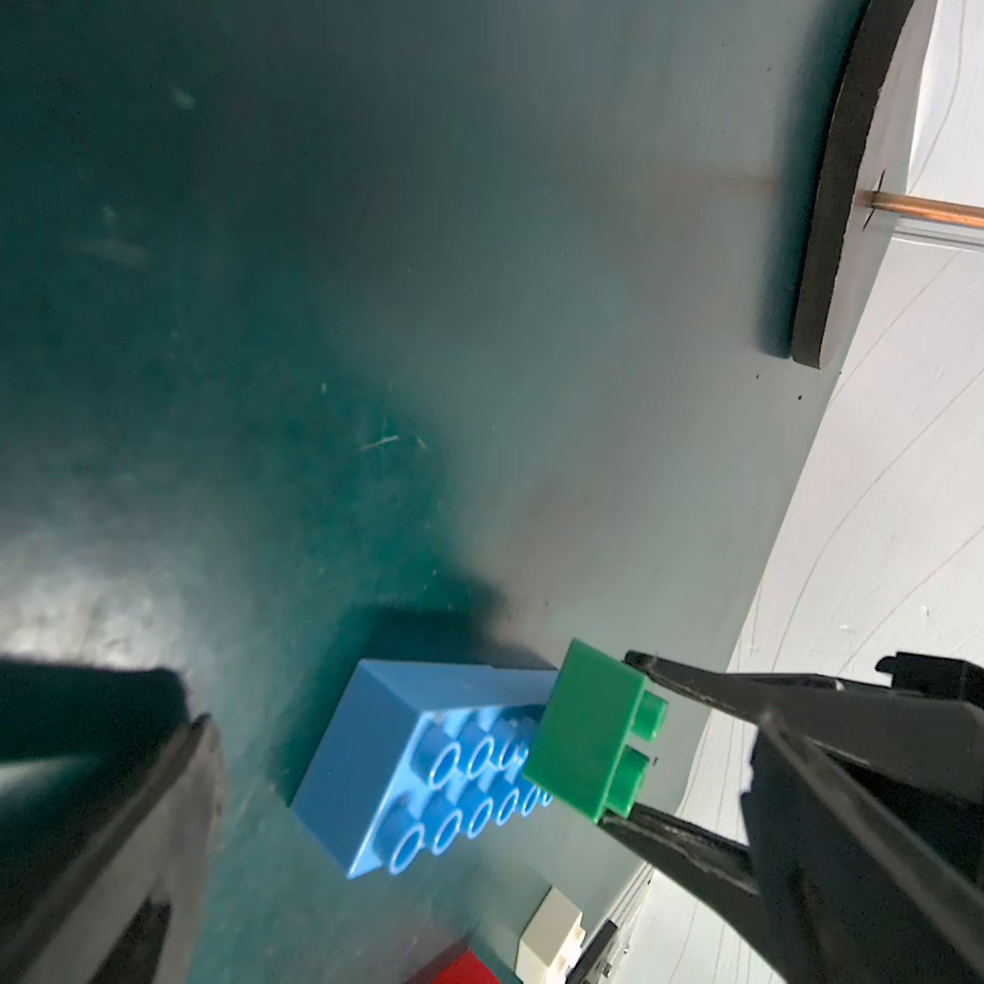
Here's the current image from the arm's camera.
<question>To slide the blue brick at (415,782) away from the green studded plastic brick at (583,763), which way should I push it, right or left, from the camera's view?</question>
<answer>Left</answer>
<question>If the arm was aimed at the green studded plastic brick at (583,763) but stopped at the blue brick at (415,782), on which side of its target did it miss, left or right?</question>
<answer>Left</answer>
